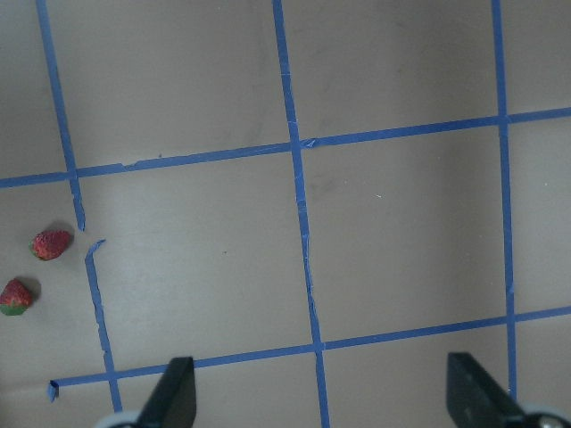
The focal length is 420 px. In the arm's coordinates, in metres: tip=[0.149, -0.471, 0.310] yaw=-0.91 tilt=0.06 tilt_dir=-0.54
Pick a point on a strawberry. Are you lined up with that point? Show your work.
Strawberry: pixel (48, 244)
Going straight down, the gripper lands at: (284, 244)
Gap right in the picture ≈ -0.246 m
Gap up in the picture ≈ 0.010 m
Picture right, in the arm's axes = (cos(yaw), sin(yaw)) = (cos(-0.91), sin(-0.91)) = (0.614, -0.790)
Picture up, in the arm's axes = (-sin(yaw), cos(yaw)) = (0.790, 0.614)
Move = gap right * picture right + gap up * picture up = -0.246 * (0.614, -0.790) + 0.010 * (0.790, 0.614) = (-0.143, 0.200) m
New position = tip + move = (0.149, -0.471) + (-0.143, 0.200) = (0.006, -0.271) m
Length of the move = sqrt((-0.143)^2 + 0.200^2) = 0.246 m
Lined up (within 0.02 m)? 0.246 >= 0.02, so no
